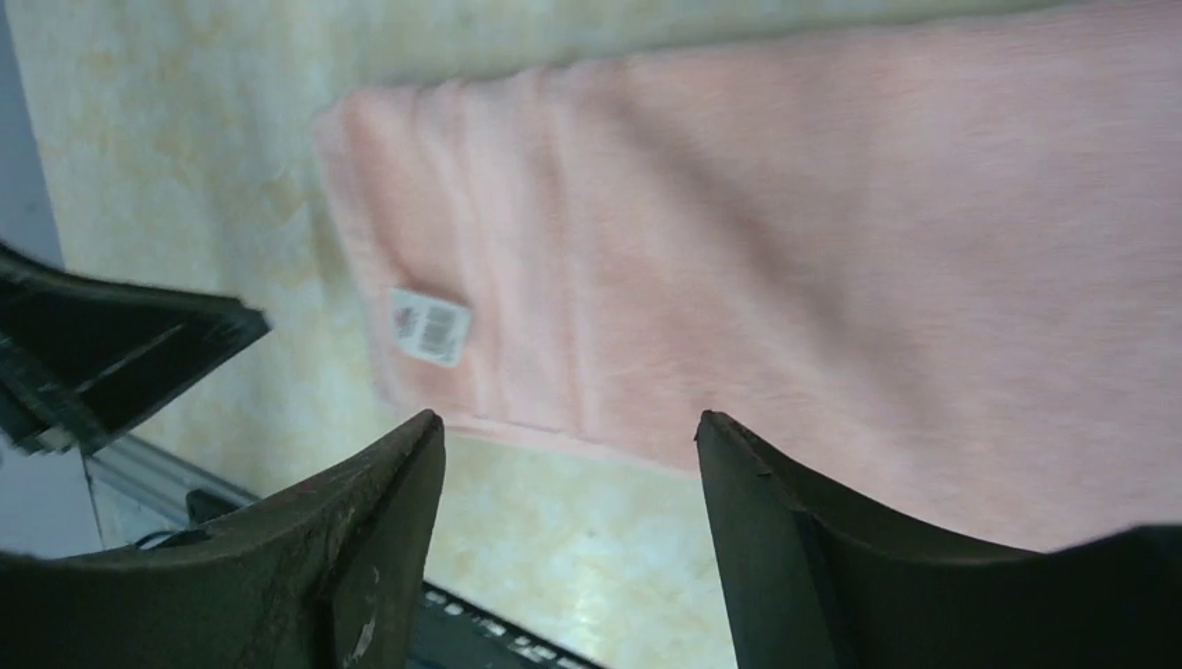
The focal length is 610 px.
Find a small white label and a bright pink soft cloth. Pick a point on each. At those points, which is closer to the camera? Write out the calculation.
Small white label: at (432, 321), depth ≈ 29.5 cm
Bright pink soft cloth: at (827, 236), depth ≈ 21.5 cm
Compare the depths: 21.5 < 29.5
Closer: bright pink soft cloth
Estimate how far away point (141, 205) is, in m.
0.453
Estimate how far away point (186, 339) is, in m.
0.259
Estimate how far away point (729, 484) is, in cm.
11.8
